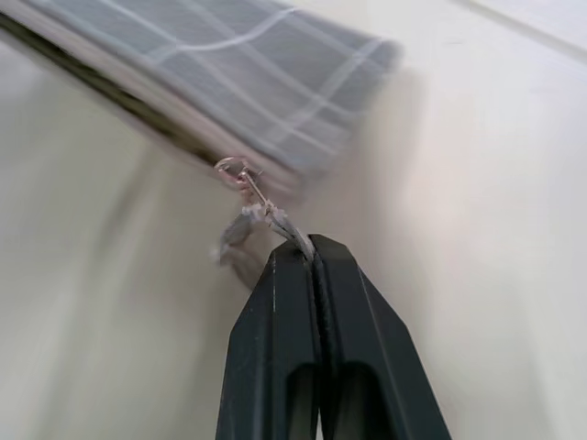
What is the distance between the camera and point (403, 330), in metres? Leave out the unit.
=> 0.063
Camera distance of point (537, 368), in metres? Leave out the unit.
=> 0.102
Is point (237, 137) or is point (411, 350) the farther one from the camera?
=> point (237, 137)
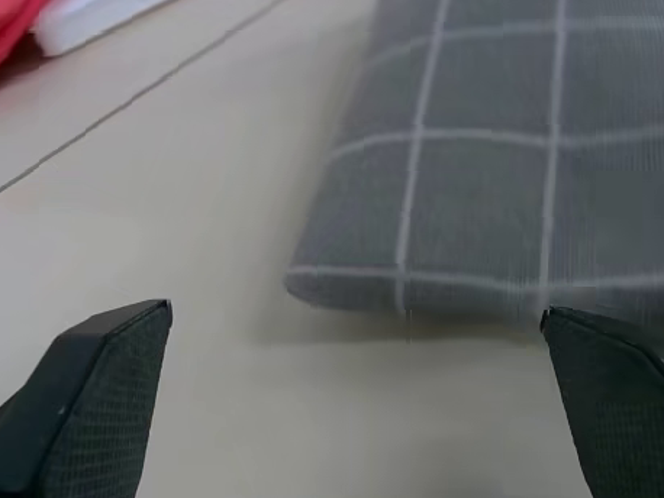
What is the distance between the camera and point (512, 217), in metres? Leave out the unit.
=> 0.132
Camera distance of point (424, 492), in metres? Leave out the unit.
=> 0.103
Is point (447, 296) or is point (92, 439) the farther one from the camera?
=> point (447, 296)
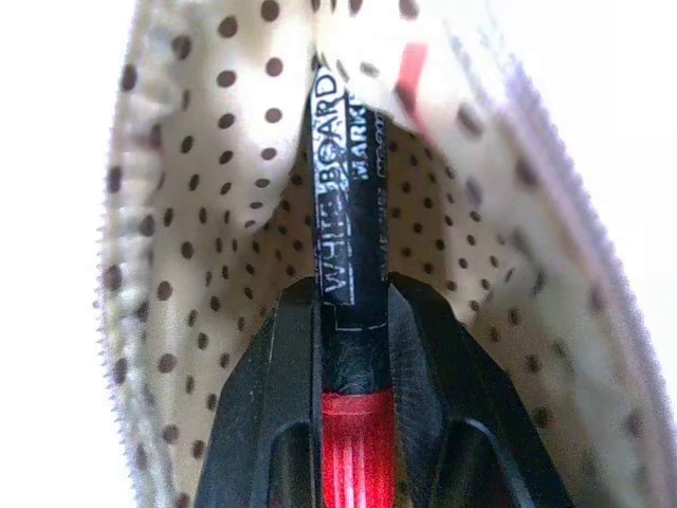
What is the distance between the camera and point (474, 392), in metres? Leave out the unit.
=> 0.062
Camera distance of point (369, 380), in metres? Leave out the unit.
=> 0.090
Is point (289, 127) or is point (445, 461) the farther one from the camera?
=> point (289, 127)
